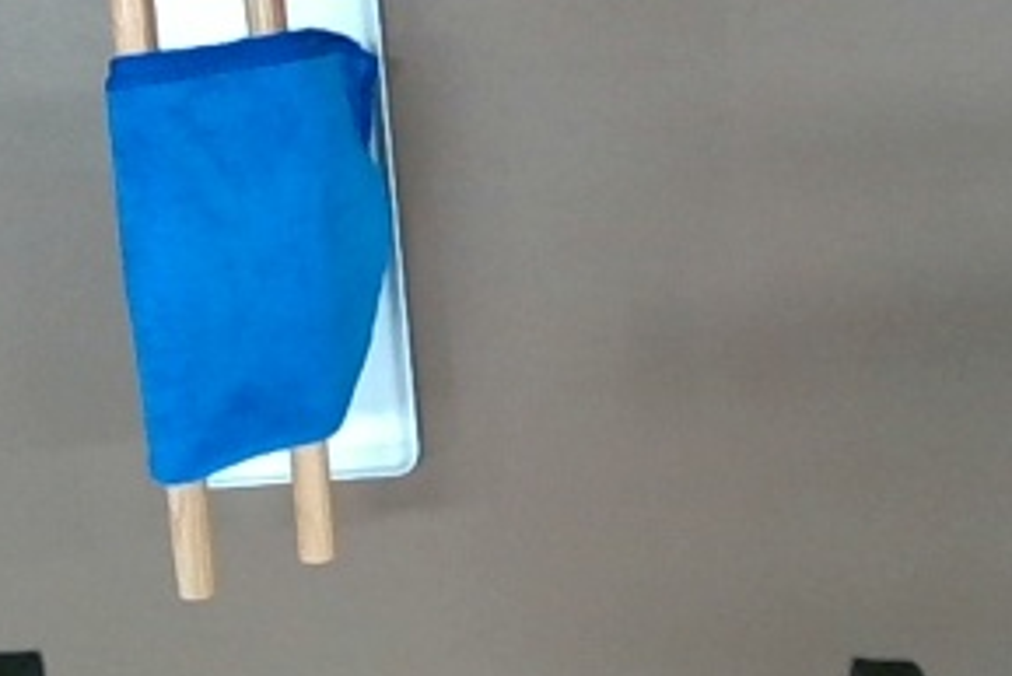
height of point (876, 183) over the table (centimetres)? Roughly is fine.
0 cm.
